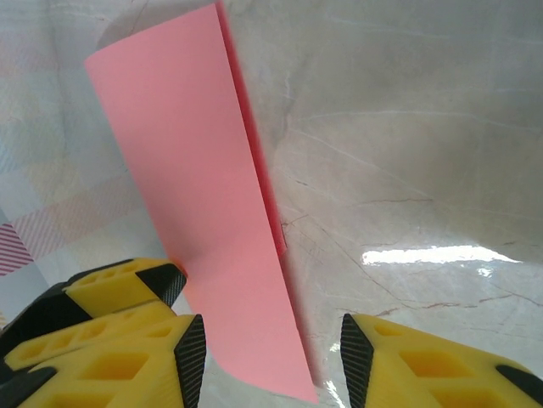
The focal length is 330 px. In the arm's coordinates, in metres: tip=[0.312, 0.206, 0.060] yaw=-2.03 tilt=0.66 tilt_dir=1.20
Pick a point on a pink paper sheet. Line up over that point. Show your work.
Pink paper sheet: pixel (163, 81)
Where the gripper would land: (353, 244)
Offset right in the image ≈ -0.099 m
Offset up in the image ≈ 0.051 m
Image right, in the arm's axes = (cos(yaw), sin(yaw)) = (cos(-2.03), sin(-2.03)) = (-0.443, -0.896)
Image up, in the arm's axes = (-sin(yaw), cos(yaw)) = (0.896, -0.443)
Move = offset right · image right + offset up · image up = -0.099 · (-0.443, -0.896) + 0.051 · (0.896, -0.443) = (0.090, 0.066) m
Goal = tip + move = (0.312, 0.206) + (0.090, 0.066) = (0.402, 0.272) m
Length of the move = √(0.090² + 0.066²) = 0.112 m
Already lined up (within 0.02 m)? 0.112 ≥ 0.02, so no
